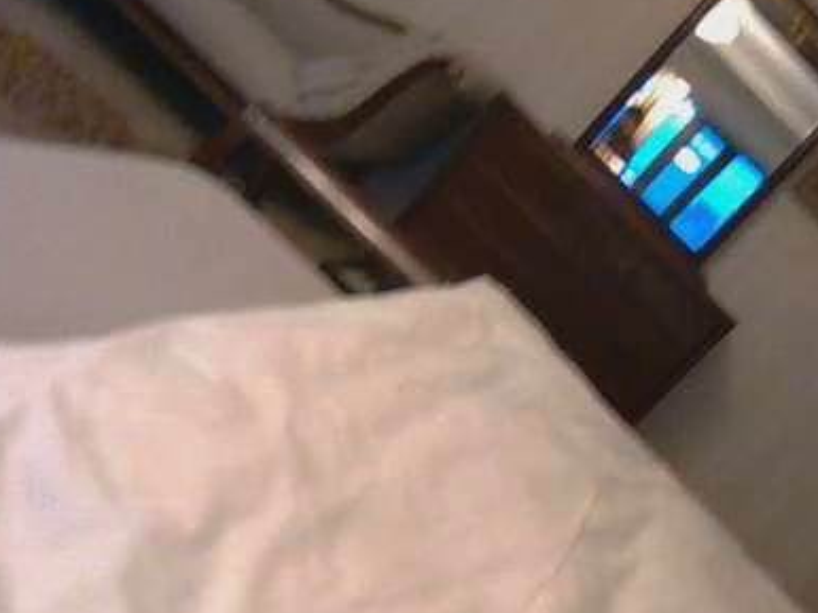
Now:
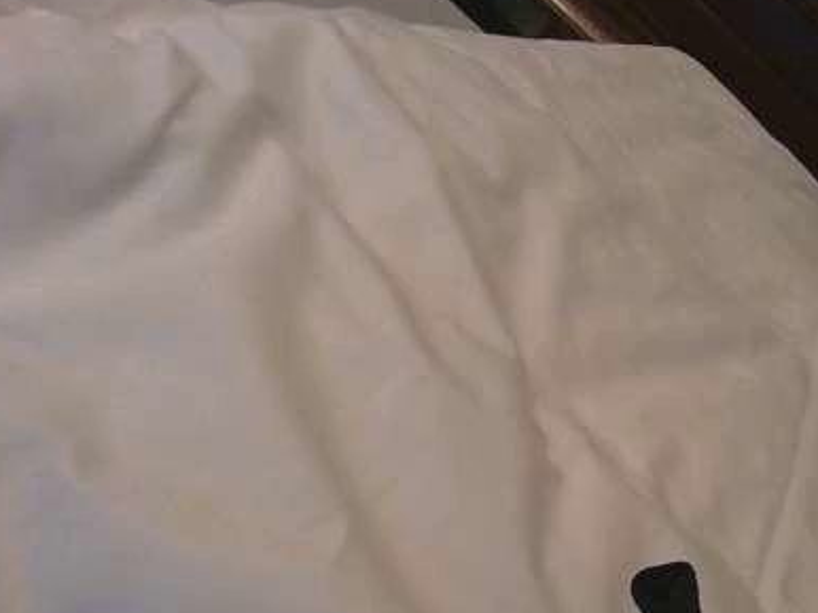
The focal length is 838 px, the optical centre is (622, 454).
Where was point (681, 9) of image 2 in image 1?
[518, 222]
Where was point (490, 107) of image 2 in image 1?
[210, 447]
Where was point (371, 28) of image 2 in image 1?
[100, 390]
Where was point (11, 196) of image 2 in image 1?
out of view
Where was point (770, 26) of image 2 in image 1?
[597, 243]
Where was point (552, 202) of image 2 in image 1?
[250, 539]
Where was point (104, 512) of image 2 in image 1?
out of view
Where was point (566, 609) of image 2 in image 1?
out of view
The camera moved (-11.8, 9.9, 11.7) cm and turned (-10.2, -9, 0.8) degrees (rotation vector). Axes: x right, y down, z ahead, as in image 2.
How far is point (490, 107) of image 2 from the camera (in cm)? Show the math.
Same point in image 1: (210, 447)
Lens distortion: small
Without the rotation = (210, 447) rotated by (10.2, 9, -0.8) degrees = (357, 305)
Shift in y = 305 - 107 = 198 px
Pixels from centre = 305 - 454 = -149 px
Depth = (focal length · move down - pixels from centre · move ahead) / shift = (838 · 9.9 - (-149) · 11.7) / 198 = (8296.2 - (-1743.3)) / 198 = 10039.5 / 198 = 50.7 cm
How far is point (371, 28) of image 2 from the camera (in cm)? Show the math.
Same point in image 1: (100, 390)
Lens distortion: small
Without the rotation = (100, 390) rotated by (10.2, 9, -0.8) degrees = (255, 254)
Shift in y = 254 - 28 = 226 px
Pixels from centre = 254 - 454 = -200 px
Depth = (focal length · move down - pixels from centre · move ahead) / shift = (838 · 9.9 - (-200) · 11.7) / 226 = (8296.2 - (-2340)) / 226 = 10636.2 / 226 = 47.1 cm
